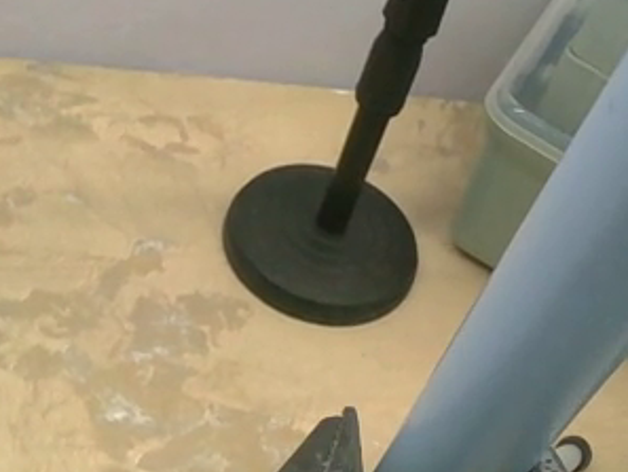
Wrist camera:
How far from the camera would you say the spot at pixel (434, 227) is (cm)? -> It's 56.6 centimetres away.
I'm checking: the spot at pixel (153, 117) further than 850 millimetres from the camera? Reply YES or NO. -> NO
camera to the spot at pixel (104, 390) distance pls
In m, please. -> 0.439 metres or so.
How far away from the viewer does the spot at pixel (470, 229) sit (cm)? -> 53.7 centimetres from the camera.
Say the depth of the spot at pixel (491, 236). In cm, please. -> 52.9 centimetres.
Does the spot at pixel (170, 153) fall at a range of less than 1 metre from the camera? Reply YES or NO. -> YES
